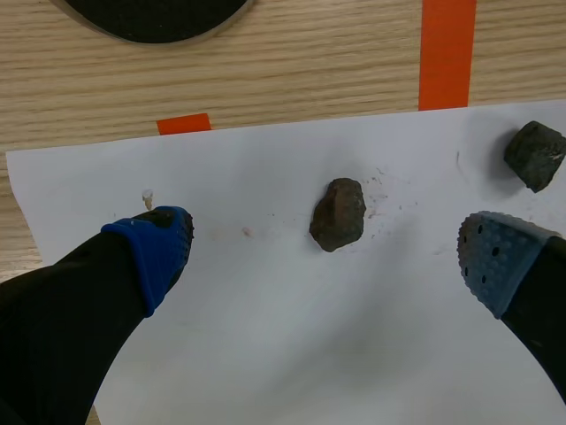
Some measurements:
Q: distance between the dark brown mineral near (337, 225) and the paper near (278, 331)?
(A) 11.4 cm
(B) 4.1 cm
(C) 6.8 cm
C
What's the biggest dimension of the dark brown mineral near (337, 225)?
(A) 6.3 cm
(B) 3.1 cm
B
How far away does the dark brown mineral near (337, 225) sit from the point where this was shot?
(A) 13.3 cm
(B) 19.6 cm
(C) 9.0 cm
A
